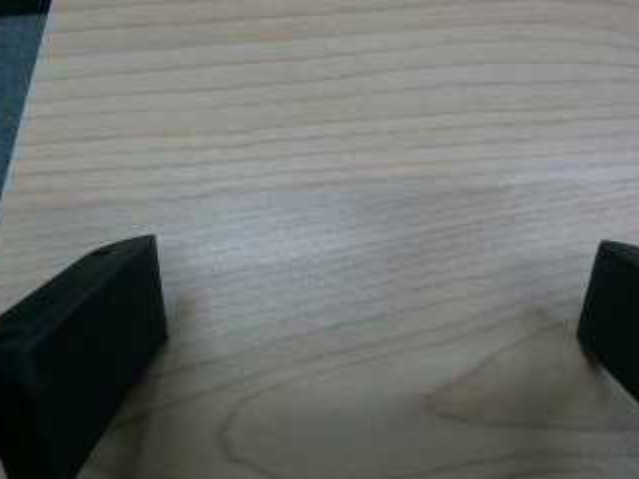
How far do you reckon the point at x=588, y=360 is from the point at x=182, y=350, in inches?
Looks like 3.5in.
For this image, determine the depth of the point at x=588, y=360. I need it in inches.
Approximately 3.7in.
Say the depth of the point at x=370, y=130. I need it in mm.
The camera is 121mm from the point at x=370, y=130.
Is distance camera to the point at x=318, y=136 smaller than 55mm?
no
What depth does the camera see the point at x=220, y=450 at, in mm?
Looks like 88mm.
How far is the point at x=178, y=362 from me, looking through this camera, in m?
It's about 0.096m away.
